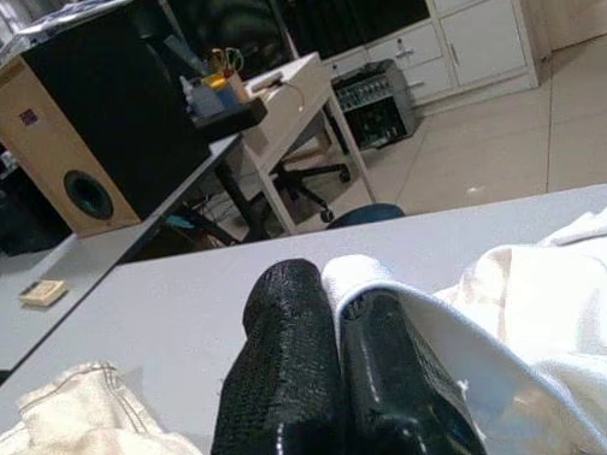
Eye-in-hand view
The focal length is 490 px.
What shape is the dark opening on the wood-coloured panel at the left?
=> Round
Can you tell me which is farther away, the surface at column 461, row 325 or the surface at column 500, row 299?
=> That's the surface at column 500, row 299.
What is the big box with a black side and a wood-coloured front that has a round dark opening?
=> A speaker
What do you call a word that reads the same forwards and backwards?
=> A word that reads the same in both directions is called a palindrome.
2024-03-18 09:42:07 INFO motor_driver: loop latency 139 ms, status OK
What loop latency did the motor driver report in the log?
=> The motor driver reported a loop latency of 139 ms.
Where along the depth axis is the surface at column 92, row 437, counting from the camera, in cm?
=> The camera is 34.9 centimeters from the surface at column 92, row 437.
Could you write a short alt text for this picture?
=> A black gripper holds the edge of a white cloth above a pale table in a room with desks and cabinets.
